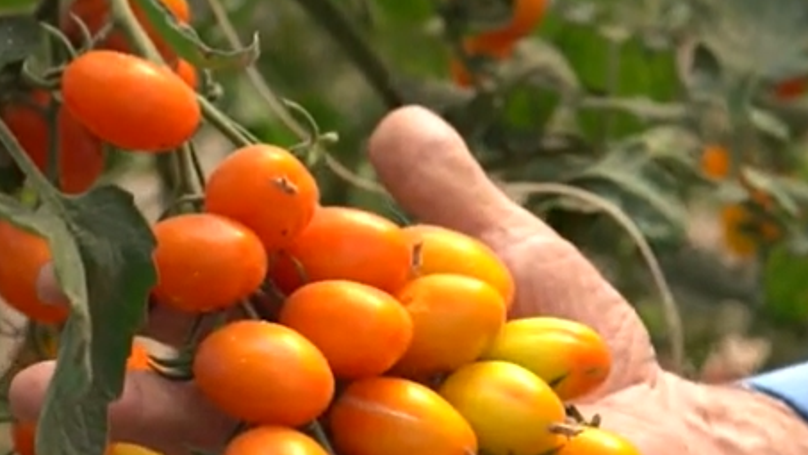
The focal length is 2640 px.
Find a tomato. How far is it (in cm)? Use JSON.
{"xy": [402, 430], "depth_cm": 70.7}
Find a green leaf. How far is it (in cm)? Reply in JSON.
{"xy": [91, 329], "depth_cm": 67.3}
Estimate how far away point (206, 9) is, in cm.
97.4
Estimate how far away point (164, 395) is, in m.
0.728
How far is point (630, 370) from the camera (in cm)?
92.3
